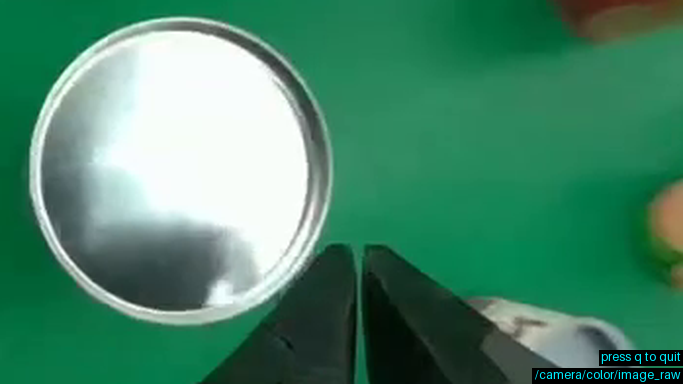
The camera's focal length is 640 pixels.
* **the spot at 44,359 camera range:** 20.3 centimetres.
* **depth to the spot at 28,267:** 20.0 centimetres.
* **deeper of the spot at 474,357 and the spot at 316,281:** The spot at 316,281.
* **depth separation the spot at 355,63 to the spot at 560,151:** 5.2 centimetres.
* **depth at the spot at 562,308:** 30.9 centimetres.
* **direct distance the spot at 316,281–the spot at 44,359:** 15.3 centimetres.
